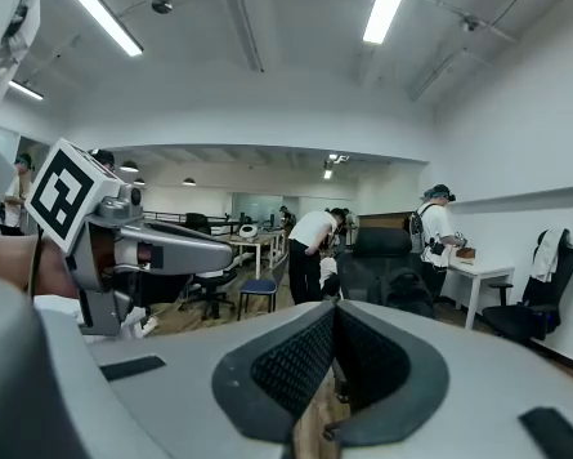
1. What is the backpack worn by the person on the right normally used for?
It is used for carrying belongings on one's back.
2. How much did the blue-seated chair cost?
Can't tell from the photo
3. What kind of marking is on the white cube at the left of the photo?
A black-and-white square marker pattern
4. Tell me if the point at (455, 301) is nearer to the camera than 1 m. True or false?
false
5. What's the depth to the bag at (404, 288)? Roughly is fine.
approx. 0.8 m
